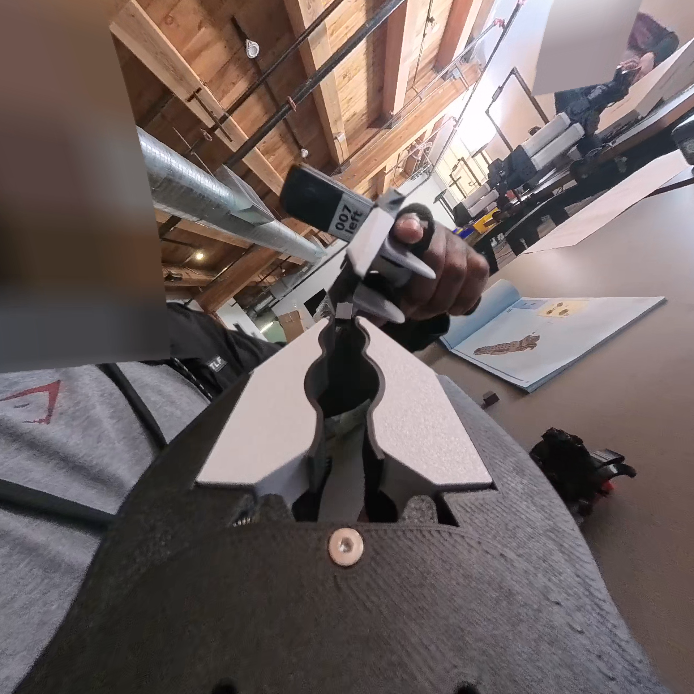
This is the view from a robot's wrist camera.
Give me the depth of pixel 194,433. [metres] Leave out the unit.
0.075
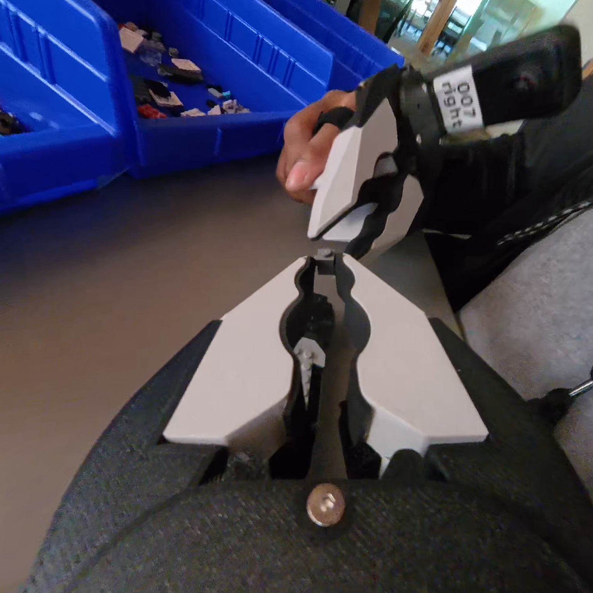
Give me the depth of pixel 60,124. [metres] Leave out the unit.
0.219
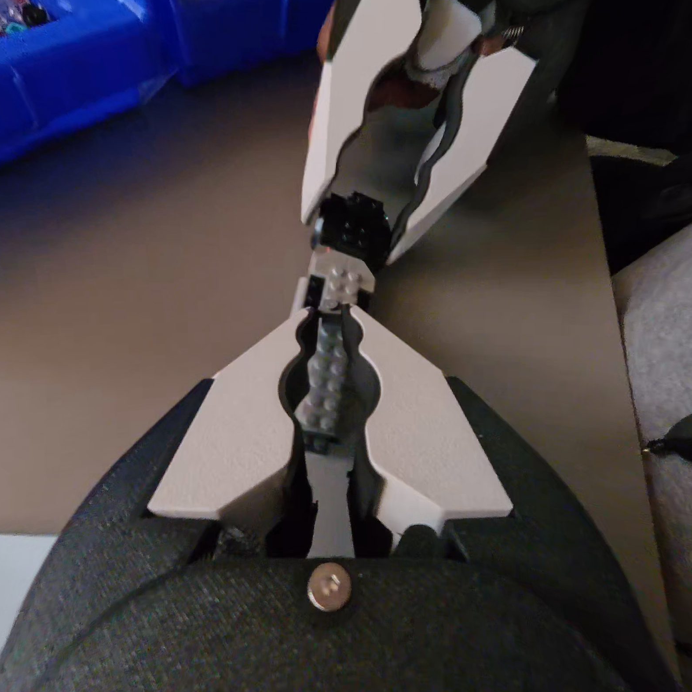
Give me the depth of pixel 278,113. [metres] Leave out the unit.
0.224
